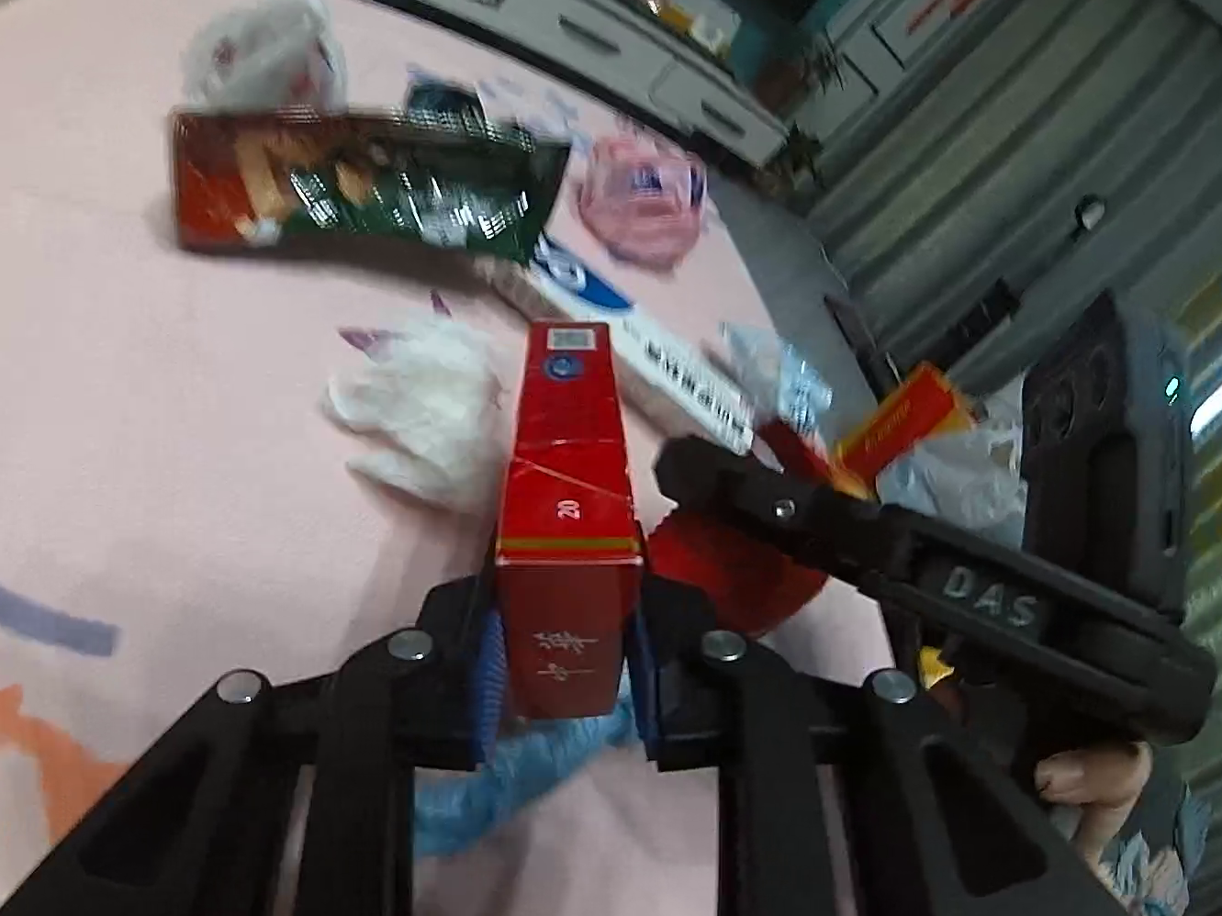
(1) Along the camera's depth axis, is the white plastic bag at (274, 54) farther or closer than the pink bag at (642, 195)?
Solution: closer
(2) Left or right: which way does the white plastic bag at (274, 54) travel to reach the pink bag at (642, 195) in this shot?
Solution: right
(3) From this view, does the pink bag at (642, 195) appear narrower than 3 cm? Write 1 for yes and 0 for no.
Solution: 0
